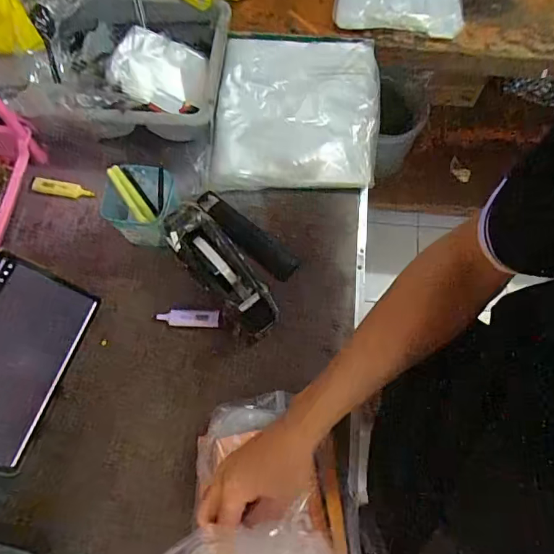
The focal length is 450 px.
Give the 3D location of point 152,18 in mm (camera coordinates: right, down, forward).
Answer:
(-235, -491, 851)

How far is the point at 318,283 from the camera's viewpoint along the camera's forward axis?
2.330ft

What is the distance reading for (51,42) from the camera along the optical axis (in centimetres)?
81.0

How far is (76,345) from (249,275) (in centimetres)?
27.4

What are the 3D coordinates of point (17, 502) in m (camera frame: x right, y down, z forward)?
(-0.325, 0.283, 0.620)

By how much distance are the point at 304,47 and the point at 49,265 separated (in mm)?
607

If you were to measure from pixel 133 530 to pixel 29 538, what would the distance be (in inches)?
4.79

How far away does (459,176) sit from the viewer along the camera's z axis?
1468mm

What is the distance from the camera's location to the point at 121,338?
0.708m

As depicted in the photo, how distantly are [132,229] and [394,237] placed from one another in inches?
43.46

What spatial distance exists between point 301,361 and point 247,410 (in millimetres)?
120

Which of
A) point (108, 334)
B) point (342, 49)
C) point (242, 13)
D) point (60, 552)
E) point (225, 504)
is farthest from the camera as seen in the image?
point (242, 13)

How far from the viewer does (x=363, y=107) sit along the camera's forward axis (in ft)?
2.626

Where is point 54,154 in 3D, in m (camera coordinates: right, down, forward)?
(-0.391, -0.217, 0.821)

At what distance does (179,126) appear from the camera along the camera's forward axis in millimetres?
755

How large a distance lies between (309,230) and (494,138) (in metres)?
1.063

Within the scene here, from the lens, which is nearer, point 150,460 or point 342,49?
point 150,460

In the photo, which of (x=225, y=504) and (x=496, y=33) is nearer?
(x=225, y=504)

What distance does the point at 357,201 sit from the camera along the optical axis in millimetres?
747

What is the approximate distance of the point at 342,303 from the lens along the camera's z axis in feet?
2.288

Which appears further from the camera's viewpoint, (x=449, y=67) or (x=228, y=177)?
(x=449, y=67)

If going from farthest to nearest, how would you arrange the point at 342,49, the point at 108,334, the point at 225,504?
1. the point at 342,49
2. the point at 108,334
3. the point at 225,504

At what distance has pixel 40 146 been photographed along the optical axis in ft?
2.675
